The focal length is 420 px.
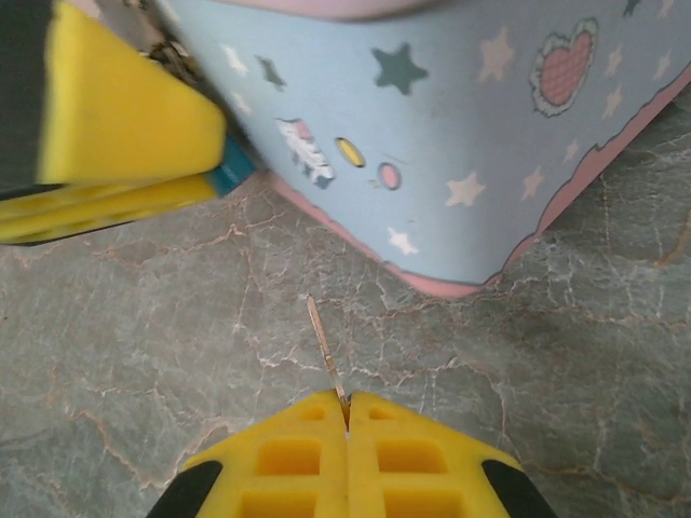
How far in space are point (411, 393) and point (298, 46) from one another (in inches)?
4.32

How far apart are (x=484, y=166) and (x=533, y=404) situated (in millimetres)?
80

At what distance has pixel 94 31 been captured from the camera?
0.260ft

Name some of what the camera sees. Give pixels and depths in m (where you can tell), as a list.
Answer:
- key (324, 345)
- box (454, 140): 0.062 m

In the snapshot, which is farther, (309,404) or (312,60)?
(309,404)

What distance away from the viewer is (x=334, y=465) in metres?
0.06

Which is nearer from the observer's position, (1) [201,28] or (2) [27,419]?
(1) [201,28]

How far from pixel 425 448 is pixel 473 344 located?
0.07 meters

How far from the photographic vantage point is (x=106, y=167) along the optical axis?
0.08 metres

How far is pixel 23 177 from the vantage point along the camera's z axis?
0.243 feet

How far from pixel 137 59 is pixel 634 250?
0.13 m

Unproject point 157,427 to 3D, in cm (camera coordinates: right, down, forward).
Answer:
(-9.3, 8.3, 20.2)

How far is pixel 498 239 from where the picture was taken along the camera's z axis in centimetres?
8.0

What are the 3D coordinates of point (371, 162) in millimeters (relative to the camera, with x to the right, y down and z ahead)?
(4, -16, 72)

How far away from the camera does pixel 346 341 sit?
0.16 metres

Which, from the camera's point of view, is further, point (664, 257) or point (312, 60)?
point (664, 257)

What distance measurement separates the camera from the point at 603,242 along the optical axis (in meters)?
0.12

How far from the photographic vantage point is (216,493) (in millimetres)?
57
